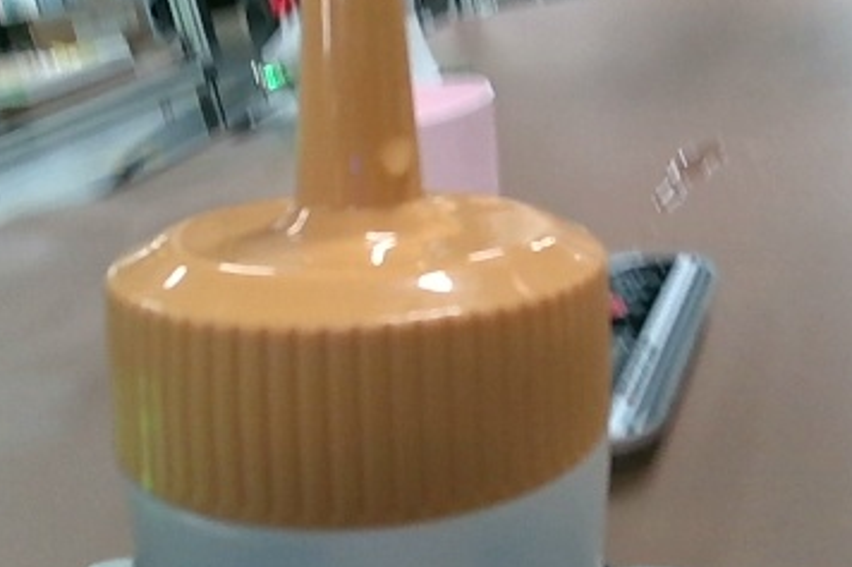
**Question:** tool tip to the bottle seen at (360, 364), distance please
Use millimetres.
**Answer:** 94 mm

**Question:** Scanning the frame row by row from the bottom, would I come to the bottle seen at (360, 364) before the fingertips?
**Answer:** no

